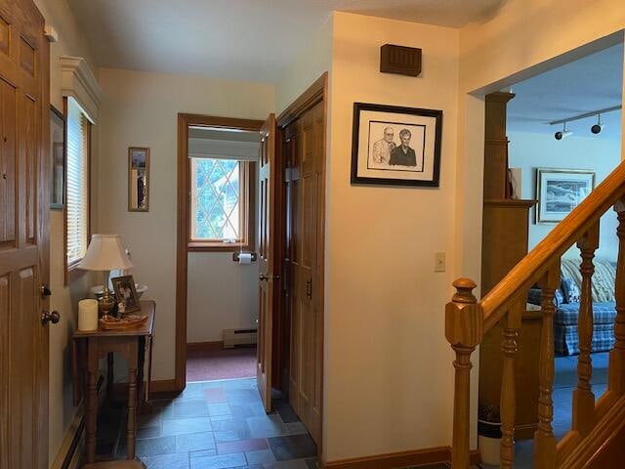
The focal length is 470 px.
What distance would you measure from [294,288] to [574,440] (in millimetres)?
2135

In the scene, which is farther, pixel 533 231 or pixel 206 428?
pixel 533 231

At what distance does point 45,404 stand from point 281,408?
1.82 metres

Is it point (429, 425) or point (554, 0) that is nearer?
point (554, 0)

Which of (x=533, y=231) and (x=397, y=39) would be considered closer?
(x=397, y=39)

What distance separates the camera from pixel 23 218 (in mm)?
1660

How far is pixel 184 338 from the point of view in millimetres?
3668

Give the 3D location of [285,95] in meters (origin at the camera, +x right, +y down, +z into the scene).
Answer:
(-0.20, -1.02, 3.46)

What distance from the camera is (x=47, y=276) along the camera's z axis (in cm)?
193

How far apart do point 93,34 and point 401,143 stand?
1955 millimetres

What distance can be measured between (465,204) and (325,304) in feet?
3.13

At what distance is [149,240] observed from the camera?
3.60 m

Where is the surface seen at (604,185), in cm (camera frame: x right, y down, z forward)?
(91, -15, 147)

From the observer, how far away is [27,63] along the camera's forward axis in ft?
5.56

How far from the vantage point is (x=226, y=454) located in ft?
8.98

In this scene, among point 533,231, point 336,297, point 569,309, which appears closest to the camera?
point 336,297

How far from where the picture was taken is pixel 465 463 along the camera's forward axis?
4.55ft

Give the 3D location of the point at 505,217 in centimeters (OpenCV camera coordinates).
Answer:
(117, -10, 287)

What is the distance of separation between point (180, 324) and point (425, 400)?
194 centimetres

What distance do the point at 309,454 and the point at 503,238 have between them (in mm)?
1731

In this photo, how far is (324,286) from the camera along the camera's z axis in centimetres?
258

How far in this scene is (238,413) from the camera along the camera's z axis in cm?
330

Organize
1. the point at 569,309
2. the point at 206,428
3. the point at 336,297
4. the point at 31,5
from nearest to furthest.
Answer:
the point at 31,5 < the point at 336,297 < the point at 206,428 < the point at 569,309
